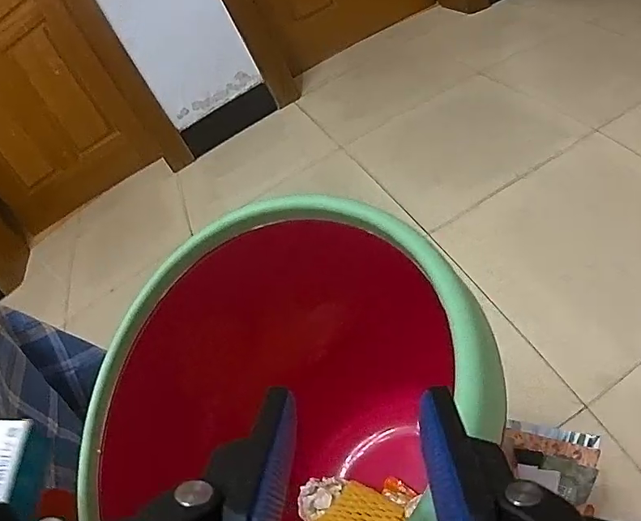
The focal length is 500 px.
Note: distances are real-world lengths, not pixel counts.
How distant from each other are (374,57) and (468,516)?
6.271 feet

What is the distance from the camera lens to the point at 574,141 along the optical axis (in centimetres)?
104.0

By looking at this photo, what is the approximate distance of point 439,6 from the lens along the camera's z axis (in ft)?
6.480

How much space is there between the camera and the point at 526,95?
49.01 inches

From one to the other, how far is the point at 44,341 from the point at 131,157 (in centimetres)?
160.1

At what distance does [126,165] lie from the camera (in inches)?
75.79

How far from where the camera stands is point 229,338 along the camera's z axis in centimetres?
34.6

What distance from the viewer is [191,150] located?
175.4 cm

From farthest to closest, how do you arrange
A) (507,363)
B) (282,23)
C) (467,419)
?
1. (282,23)
2. (507,363)
3. (467,419)

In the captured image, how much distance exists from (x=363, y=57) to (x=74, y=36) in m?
1.116

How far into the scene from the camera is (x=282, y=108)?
177.9cm

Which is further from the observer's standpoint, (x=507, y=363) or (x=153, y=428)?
(x=507, y=363)

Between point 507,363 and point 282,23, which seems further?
point 282,23

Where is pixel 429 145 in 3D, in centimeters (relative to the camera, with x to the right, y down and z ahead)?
(28.1, -30.0, 124.7)

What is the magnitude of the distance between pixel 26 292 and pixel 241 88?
112.5 centimetres

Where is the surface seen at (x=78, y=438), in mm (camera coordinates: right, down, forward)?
(-238, 170, 421)

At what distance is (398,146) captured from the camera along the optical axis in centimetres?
130.4

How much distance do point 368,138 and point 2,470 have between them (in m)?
1.326

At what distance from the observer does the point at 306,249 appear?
30.4 cm

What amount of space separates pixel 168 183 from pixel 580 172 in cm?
135.5

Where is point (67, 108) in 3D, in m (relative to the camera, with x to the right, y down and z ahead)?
(-1.005, -0.599, 1.726)

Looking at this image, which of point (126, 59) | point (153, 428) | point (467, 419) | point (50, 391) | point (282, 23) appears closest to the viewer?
point (467, 419)

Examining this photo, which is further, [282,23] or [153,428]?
[282,23]
